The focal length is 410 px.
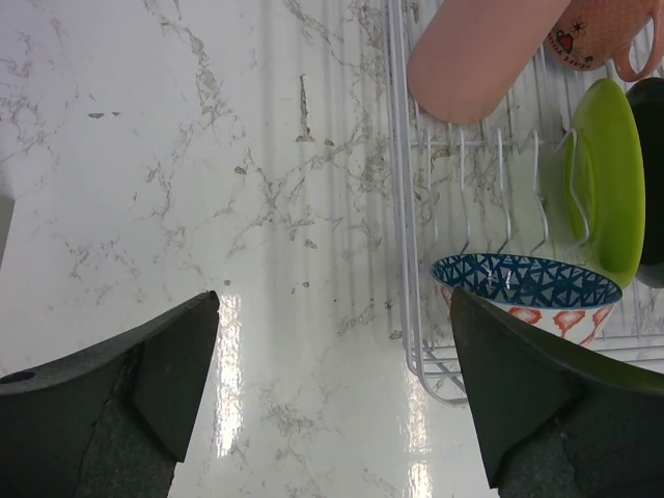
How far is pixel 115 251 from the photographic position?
12.76 inches

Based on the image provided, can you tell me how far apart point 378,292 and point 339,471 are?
14.7 centimetres

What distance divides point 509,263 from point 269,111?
232 mm

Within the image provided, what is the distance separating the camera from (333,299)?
1.107 feet

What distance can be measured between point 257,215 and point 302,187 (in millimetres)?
44

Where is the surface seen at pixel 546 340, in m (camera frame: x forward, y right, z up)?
(0.095, 0.049, -0.021)

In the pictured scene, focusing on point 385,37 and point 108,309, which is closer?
point 108,309

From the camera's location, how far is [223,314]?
0.327 meters

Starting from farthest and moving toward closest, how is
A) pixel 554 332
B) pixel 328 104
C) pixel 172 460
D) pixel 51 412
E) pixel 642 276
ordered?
pixel 328 104 > pixel 642 276 > pixel 554 332 > pixel 172 460 > pixel 51 412

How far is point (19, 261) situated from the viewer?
31.6 cm

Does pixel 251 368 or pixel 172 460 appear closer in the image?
pixel 172 460

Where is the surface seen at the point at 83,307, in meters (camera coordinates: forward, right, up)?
(0.317, -0.200, -0.045)

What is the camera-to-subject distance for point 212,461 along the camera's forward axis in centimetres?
31.4

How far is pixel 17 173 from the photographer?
323 millimetres

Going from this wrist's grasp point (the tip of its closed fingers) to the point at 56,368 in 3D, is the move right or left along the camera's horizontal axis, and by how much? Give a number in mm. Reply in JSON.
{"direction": "left", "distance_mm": 55}

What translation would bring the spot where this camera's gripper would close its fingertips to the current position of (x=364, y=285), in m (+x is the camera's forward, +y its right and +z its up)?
(0.192, 0.024, -0.011)

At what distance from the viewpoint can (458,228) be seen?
0.356 m

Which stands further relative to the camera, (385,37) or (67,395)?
(385,37)

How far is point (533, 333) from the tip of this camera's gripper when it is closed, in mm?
70

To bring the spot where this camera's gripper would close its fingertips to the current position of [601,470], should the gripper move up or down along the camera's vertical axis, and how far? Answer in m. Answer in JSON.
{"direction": "down", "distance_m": 0.018}

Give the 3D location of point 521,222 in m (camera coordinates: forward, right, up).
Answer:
(0.362, 0.164, 0.025)

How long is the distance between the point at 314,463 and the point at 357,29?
375mm

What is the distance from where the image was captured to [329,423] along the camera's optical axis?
326mm

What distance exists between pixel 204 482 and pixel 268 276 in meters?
0.167

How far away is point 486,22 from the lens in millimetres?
246

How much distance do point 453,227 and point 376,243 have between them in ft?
0.232

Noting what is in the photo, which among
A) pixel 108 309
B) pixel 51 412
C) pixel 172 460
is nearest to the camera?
pixel 51 412
